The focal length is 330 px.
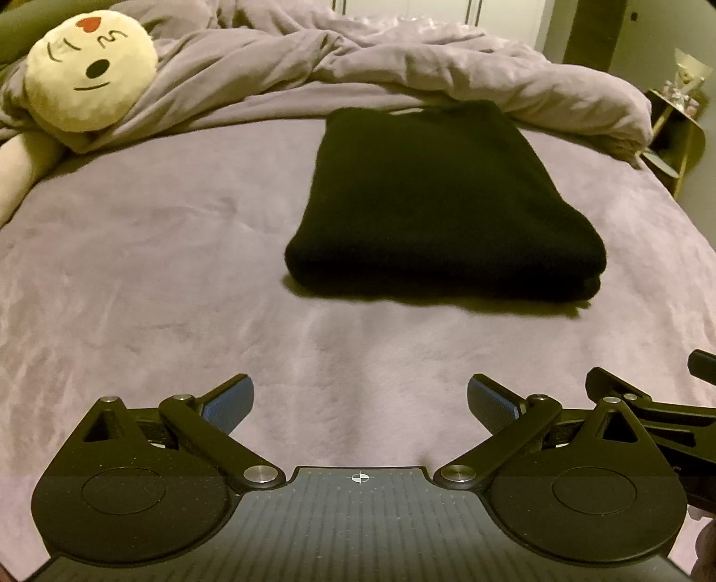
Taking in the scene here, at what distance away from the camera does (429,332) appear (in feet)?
0.80

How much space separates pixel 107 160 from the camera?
411 millimetres

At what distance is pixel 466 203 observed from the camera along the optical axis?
9.93 inches

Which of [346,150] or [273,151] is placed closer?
[346,150]

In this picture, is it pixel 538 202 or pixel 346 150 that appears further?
pixel 346 150

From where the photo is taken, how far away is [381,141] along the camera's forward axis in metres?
0.31

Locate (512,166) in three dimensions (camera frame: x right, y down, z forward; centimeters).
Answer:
(15.0, -12.8, 29.0)

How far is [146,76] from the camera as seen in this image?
0.40 m

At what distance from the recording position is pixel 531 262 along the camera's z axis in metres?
0.23

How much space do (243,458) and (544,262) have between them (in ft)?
0.81

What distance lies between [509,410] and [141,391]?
23.0 centimetres

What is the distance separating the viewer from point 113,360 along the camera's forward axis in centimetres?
20.8

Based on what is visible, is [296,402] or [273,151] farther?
[273,151]

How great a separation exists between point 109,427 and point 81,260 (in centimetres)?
31.6

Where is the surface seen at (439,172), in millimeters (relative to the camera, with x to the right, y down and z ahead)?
(69, -108, 273)

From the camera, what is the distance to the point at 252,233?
1.011 feet

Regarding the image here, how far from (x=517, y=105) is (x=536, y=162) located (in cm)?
34.2

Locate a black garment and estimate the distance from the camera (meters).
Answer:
(443, 202), 0.253 meters
